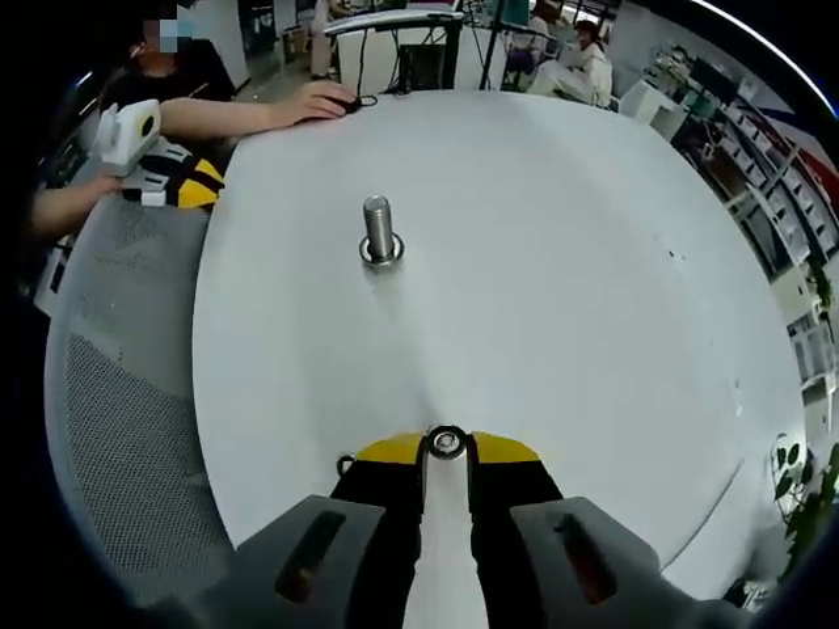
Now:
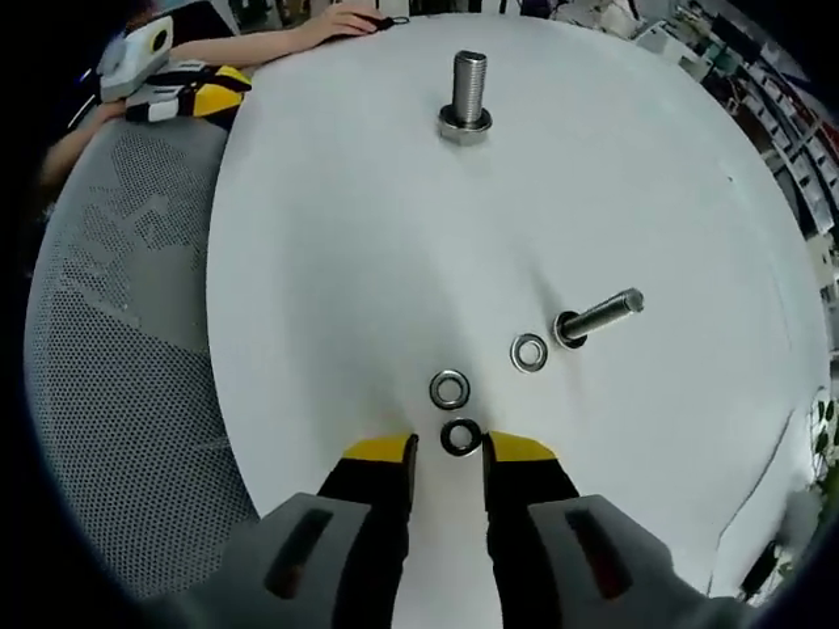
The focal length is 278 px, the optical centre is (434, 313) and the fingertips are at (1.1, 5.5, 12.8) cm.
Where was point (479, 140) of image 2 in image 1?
[393, 267]
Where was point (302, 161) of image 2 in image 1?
[259, 276]
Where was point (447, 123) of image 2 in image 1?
[366, 253]
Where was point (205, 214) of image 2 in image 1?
[189, 299]
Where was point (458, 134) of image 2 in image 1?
[374, 266]
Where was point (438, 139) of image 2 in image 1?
[361, 265]
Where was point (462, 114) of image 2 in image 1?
[377, 249]
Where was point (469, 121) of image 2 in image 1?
[383, 255]
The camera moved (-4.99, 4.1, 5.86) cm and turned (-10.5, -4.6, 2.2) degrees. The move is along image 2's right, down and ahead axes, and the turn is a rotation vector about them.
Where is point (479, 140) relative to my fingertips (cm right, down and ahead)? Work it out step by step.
Same point in image 1: (393, 267)
Lens distortion: too large to triangulate
Depth by eye ~ 16.6 cm
Right of the camera ~ 3.1 cm
Down from the camera ~ -12.1 cm
Offset = (right, down, depth) - fingertips = (3.1, -12.1, 16.6) - (1.1, 5.5, 12.8) = (2.0, -17.6, 3.8) cm
Between the fingers? no
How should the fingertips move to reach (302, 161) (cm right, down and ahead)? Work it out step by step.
Same point in image 1: (259, 276)
Lens distortion: too large to triangulate
Depth by eye ~ 17.0 cm
Right of the camera ~ -10.0 cm
Down from the camera ~ -11.5 cm
Offset = (right, down, depth) - fingertips = (-10.0, -11.5, 17.0) - (1.1, 5.5, 12.8) = (-11.1, -17.0, 4.2) cm
Between the fingers? no
